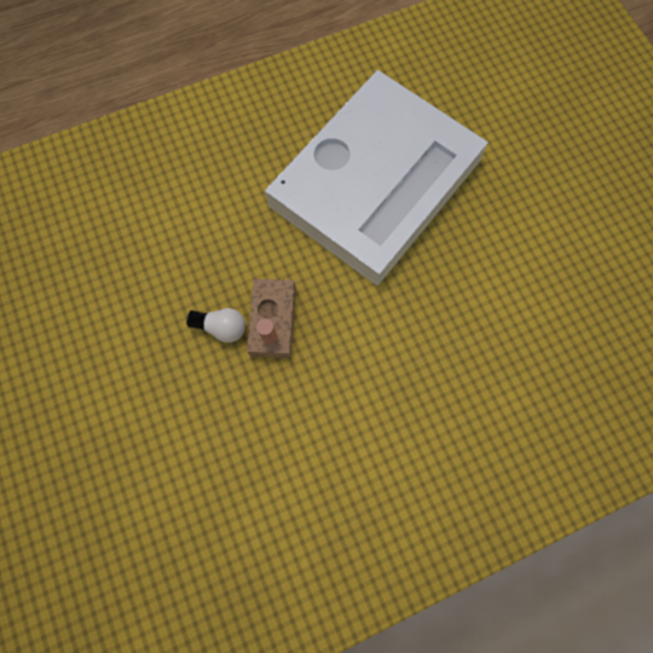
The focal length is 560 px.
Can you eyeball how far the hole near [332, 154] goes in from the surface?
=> 0.8cm.
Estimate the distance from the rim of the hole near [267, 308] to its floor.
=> 0.8cm.
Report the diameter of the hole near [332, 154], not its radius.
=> 3.6cm.
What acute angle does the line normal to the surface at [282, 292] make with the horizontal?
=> 90°.
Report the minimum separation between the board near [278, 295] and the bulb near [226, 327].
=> 0.5cm.
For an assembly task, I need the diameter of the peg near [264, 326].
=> 1.4cm.
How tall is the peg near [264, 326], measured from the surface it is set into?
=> 3.3cm.
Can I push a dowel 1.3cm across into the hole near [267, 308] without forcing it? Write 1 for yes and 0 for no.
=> 1
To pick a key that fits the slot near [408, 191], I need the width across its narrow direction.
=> 2.7cm.
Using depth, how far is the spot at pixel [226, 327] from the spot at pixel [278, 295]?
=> 5.6cm.
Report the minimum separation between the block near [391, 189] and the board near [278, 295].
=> 5.0cm.
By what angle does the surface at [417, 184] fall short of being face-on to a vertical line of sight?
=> 0°.
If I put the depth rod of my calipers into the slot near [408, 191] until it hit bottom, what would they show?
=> 0.8cm.
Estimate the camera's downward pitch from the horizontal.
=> 74°.
